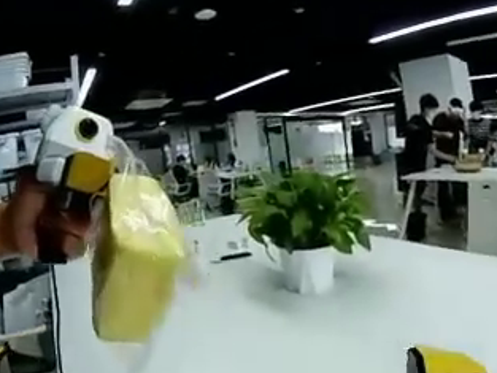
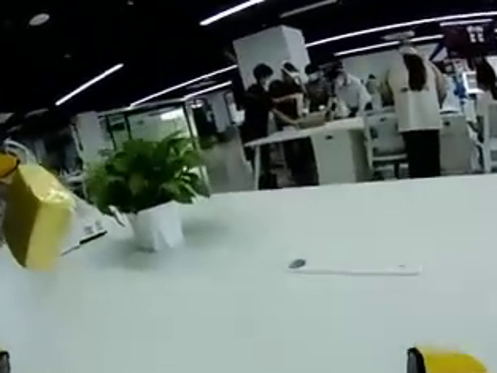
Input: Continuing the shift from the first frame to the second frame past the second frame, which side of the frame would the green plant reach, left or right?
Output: left
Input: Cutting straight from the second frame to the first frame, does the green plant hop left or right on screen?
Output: right
